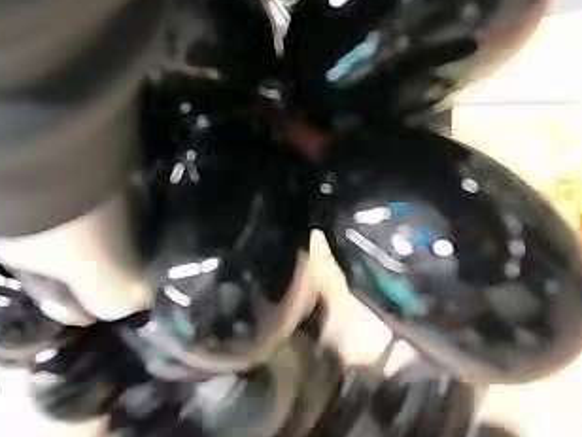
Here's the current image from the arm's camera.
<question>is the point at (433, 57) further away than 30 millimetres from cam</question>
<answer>Yes</answer>
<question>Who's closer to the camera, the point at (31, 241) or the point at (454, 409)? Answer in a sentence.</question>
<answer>Between the point at (31, 241) and the point at (454, 409), the one that comes first in depth is the point at (31, 241).</answer>
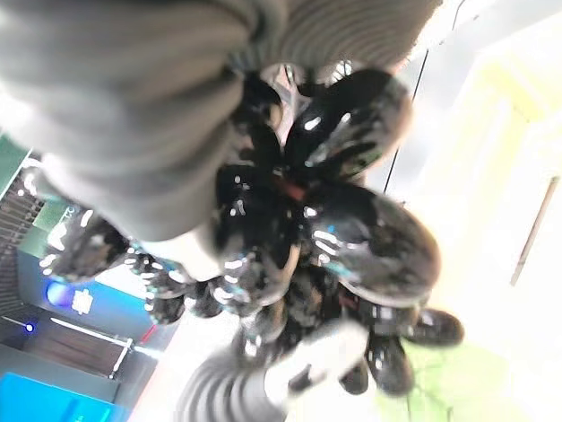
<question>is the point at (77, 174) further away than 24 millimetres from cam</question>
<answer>Yes</answer>
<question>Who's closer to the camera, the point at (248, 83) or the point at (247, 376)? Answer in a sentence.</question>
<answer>Between the point at (248, 83) and the point at (247, 376), the one that comes first in depth is the point at (248, 83).</answer>
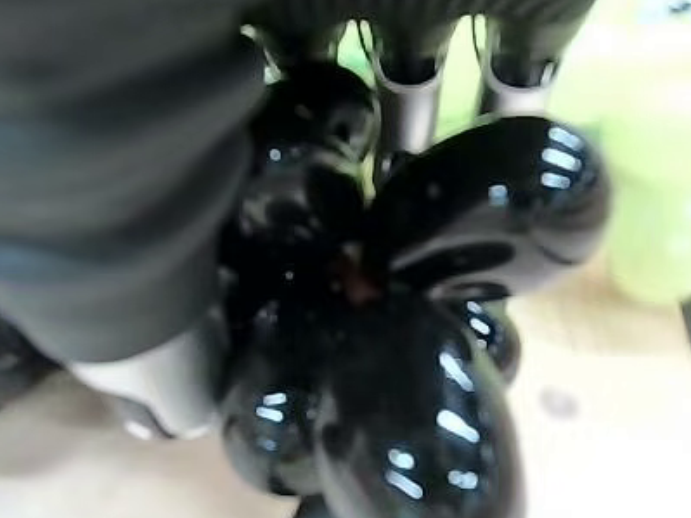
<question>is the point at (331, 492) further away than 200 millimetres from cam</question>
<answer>No</answer>
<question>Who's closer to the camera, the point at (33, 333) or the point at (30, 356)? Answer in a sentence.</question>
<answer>Between the point at (33, 333) and the point at (30, 356), the one that comes first in depth is the point at (33, 333).</answer>
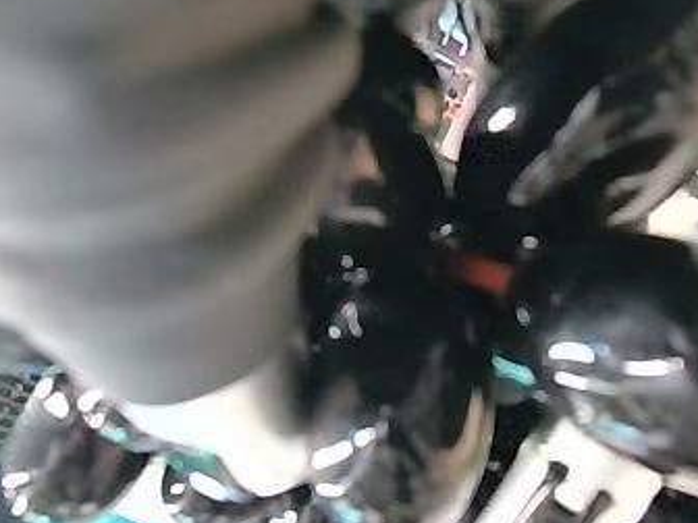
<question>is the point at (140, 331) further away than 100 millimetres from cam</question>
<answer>No</answer>
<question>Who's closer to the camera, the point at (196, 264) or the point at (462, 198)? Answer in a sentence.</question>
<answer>Between the point at (196, 264) and the point at (462, 198), the one that comes first in depth is the point at (196, 264).</answer>
